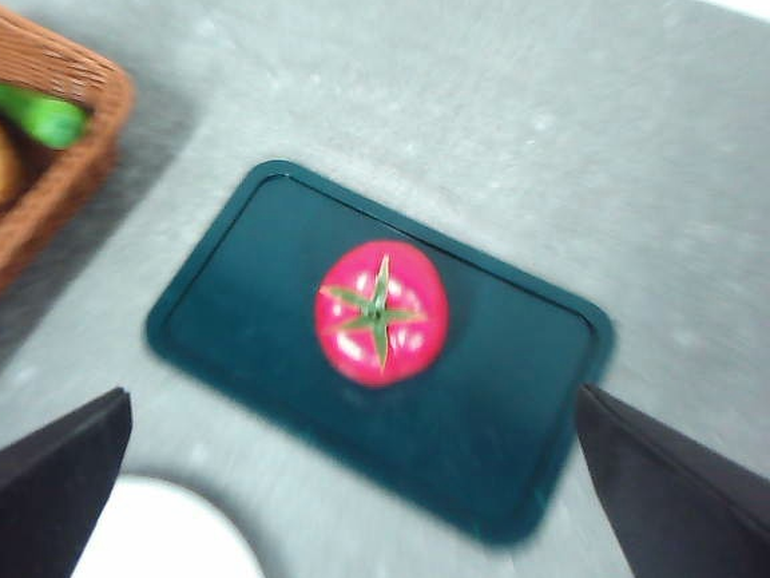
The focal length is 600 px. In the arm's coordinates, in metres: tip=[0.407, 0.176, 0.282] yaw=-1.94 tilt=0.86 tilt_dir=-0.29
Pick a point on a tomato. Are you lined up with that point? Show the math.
Tomato: pixel (381, 312)
Going straight down, the gripper lands at: (386, 516)
Error right in the picture: about 0.000 m
Error up in the picture: about 0.091 m
Picture right, in the arm's axes = (cos(yaw), sin(yaw)) = (cos(-1.94), sin(-1.94)) = (-0.361, -0.933)
Picture up, in the arm's axes = (-sin(yaw), cos(yaw)) = (0.933, -0.361)
Move = error right * picture right + error up * picture up = 0.000 * (-0.361, -0.933) + 0.091 * (0.933, -0.361) = (0.085, -0.033) m
Target = tip + move = (0.407, 0.176) + (0.085, -0.033) = (0.492, 0.143) m
Length of the move = sqrt(0.085^2 + (-0.033)^2) = 0.091 m
Lined up (within 0.02 m)? 0.091 >= 0.02, so no
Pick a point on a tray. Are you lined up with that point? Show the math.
Tray: pixel (242, 303)
Going straight down, the gripper lands at: (386, 516)
Error right in the picture: about -0.091 m
Error up in the picture: about 0.125 m
Picture right, in the arm's axes = (cos(yaw), sin(yaw)) = (cos(-1.94), sin(-1.94)) = (-0.361, -0.933)
Picture up, in the arm's axes = (-sin(yaw), cos(yaw)) = (0.933, -0.361)
Move = error right * picture right + error up * picture up = -0.091 * (-0.361, -0.933) + 0.125 * (0.933, -0.361) = (0.149, 0.040) m
Target = tip + move = (0.407, 0.176) + (0.149, 0.040) = (0.556, 0.216) m
Length of the move = sqrt(0.149^2 + 0.040^2) = 0.154 m
Lined up (within 0.02 m)? 0.154 >= 0.02, so no
